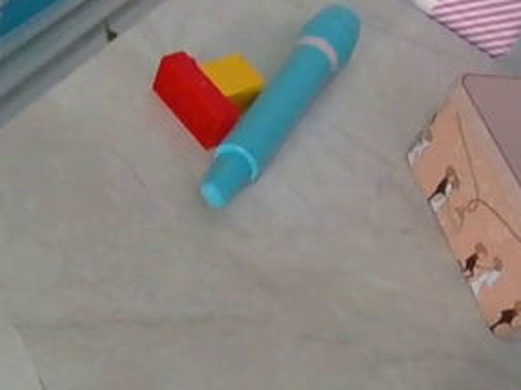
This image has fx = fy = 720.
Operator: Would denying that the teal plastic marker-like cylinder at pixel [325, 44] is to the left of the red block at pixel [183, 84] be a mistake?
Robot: no
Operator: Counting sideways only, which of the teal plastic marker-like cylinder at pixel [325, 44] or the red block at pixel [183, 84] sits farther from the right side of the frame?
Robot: the red block
